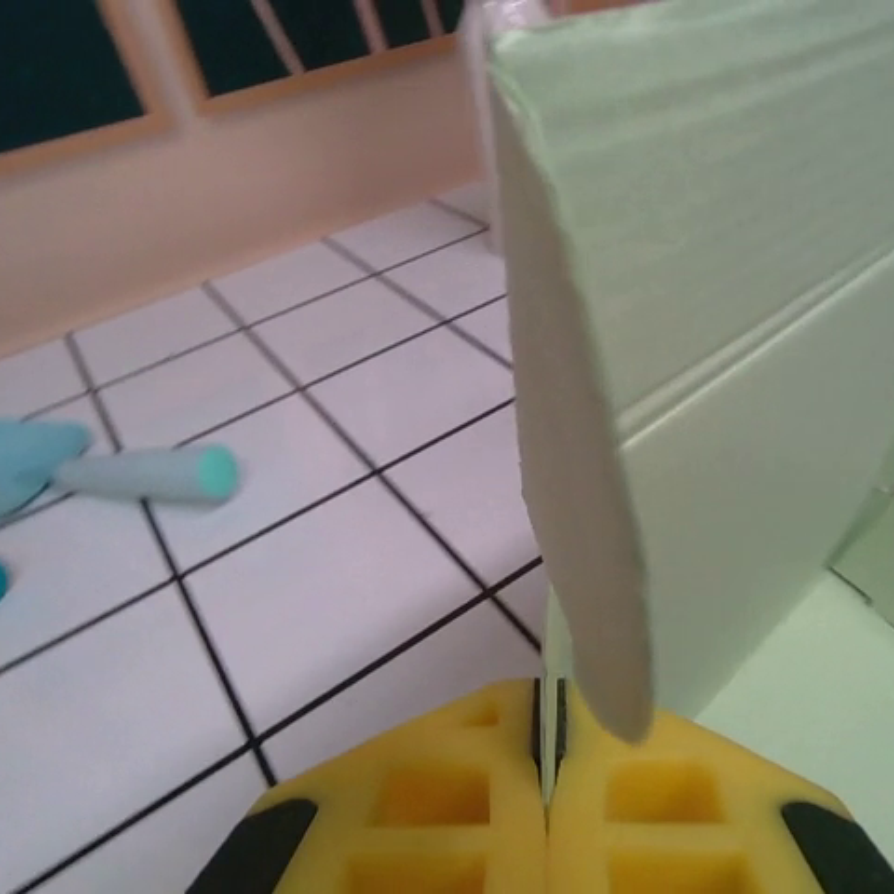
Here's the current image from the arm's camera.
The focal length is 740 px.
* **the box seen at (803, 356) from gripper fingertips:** 5.8cm
